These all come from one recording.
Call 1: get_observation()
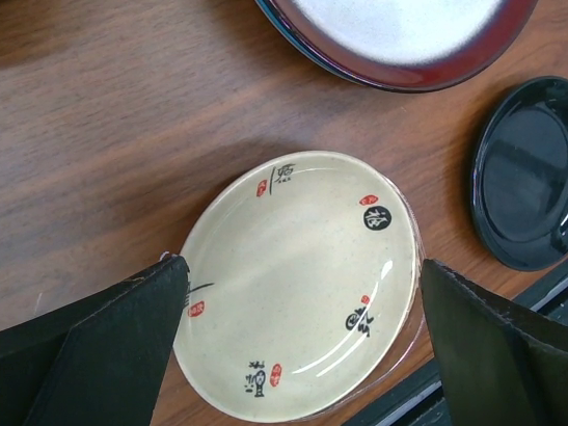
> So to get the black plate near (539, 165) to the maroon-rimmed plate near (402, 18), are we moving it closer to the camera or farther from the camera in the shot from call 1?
closer
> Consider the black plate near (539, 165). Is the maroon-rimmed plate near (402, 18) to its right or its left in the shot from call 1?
left
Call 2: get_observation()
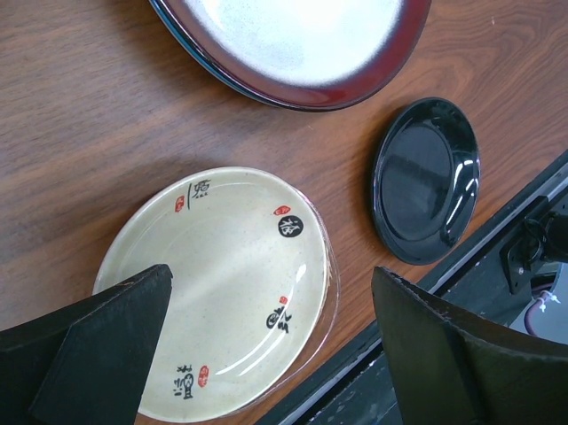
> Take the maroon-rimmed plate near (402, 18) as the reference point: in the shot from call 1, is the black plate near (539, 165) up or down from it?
down
